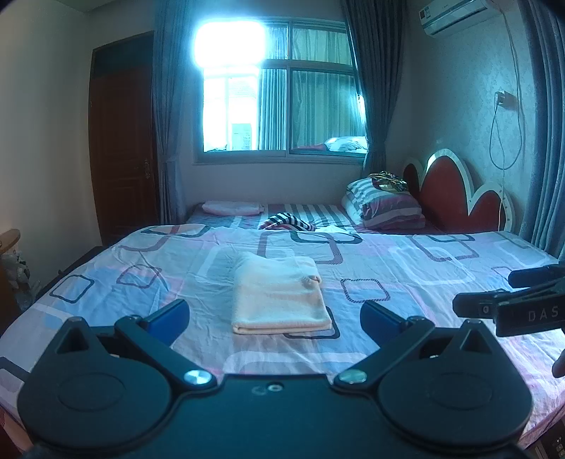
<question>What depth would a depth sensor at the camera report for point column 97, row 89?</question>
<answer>About 1.94 m.</answer>
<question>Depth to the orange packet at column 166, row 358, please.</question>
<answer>I don't see the orange packet anywhere in the frame.</answer>
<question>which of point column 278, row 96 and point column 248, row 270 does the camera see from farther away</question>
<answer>Point column 278, row 96 is the farther one.</answer>
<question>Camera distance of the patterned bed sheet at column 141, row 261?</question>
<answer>Depth: 0.68 m.</answer>
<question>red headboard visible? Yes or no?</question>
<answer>yes</answer>
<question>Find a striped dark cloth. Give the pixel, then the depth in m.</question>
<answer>column 288, row 221, 1.41 m</answer>
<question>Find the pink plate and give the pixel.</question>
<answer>I can't find the pink plate in this picture.</answer>
